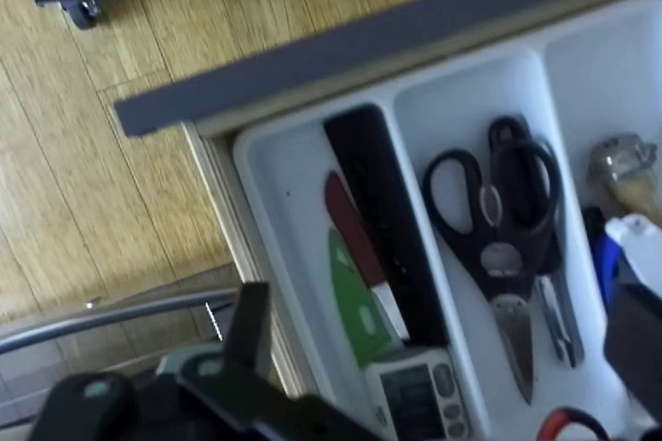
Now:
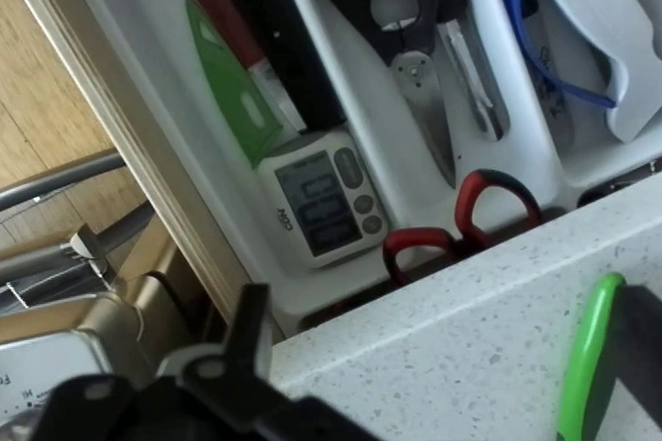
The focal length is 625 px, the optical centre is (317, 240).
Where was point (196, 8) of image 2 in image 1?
[337, 237]
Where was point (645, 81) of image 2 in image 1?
out of view
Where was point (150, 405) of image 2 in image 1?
on the gripper
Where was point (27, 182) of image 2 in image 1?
[109, 310]
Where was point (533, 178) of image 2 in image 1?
[603, 410]
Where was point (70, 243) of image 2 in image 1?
hidden
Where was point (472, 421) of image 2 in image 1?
out of view
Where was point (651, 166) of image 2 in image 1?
out of view
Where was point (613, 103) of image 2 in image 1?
out of view
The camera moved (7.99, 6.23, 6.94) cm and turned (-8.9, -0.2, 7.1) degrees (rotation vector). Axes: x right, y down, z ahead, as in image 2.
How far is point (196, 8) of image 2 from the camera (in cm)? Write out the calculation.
Match in image 1: (337, 237)
Lens distortion: small
Without the rotation = (337, 237) rotated by (8.9, 0.2, -7.1) degrees = (333, 137)
Disparity in x = 333 - 196 = 137 px
Pixels from centre = 333 - 317 = 16 px
Depth = (focal length × move right - pixels from centre × move ahead) / disparity = (625 × 7.99 - 16 × 6.94) / 137 = (4993.75 - 111.04) / 137 = 4882.71 / 137 = 35.6 cm
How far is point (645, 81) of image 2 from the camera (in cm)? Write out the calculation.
Match in image 1: out of view, so can't triangulate
Estimated depth ≈ 35.8 cm
